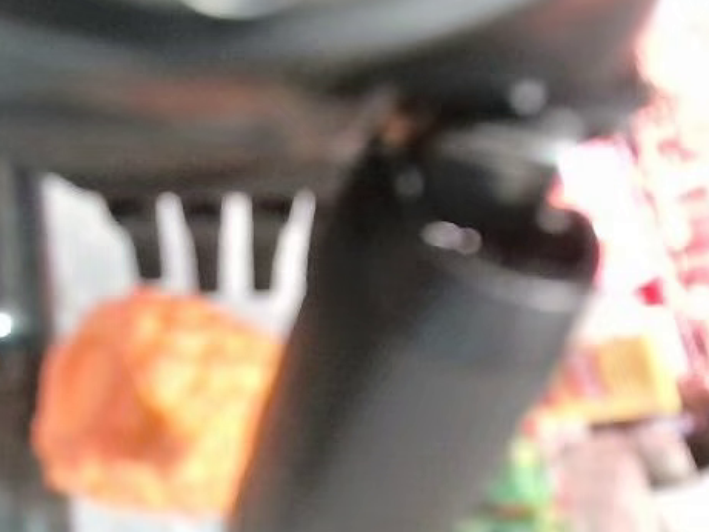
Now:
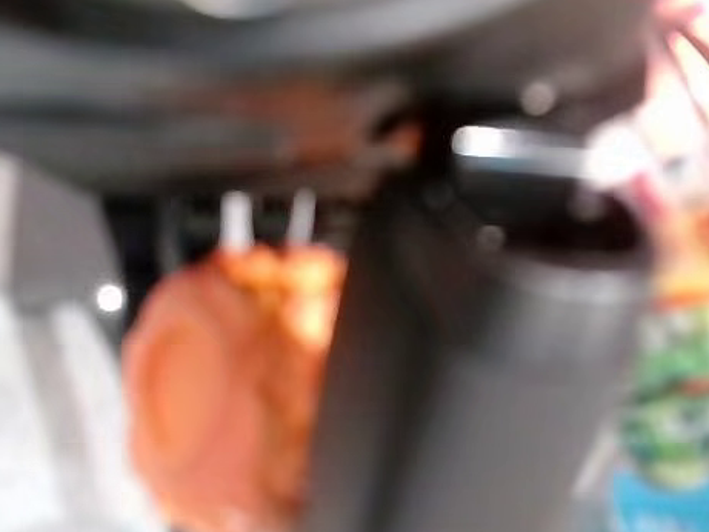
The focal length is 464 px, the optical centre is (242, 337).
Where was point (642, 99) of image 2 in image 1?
on the gripper
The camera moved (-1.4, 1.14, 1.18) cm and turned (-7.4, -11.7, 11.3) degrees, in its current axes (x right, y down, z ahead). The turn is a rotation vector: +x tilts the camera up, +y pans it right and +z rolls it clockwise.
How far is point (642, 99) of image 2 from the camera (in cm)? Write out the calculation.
Match in image 1: it moves with the camera, so can't triangulate
Estimated depth ≈ 5.7 cm
